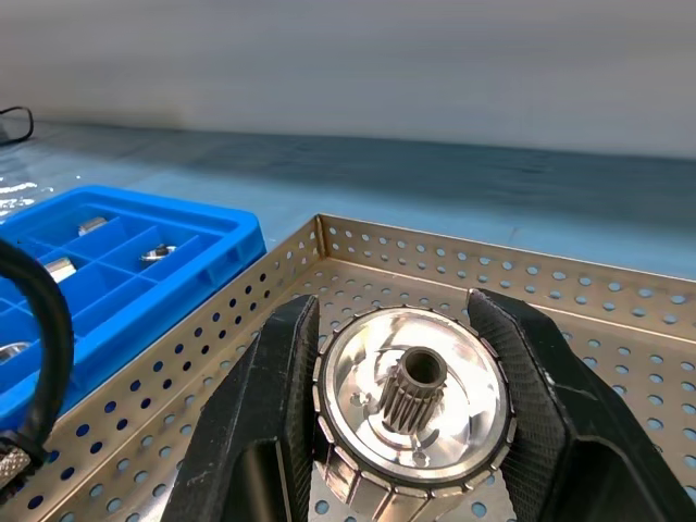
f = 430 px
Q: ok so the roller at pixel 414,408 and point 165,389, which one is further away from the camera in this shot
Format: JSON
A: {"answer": "point 165,389"}
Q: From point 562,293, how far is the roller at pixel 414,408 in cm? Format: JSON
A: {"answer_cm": 22.4}
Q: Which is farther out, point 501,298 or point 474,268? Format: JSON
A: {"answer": "point 474,268"}
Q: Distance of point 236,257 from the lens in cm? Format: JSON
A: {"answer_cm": 27.9}
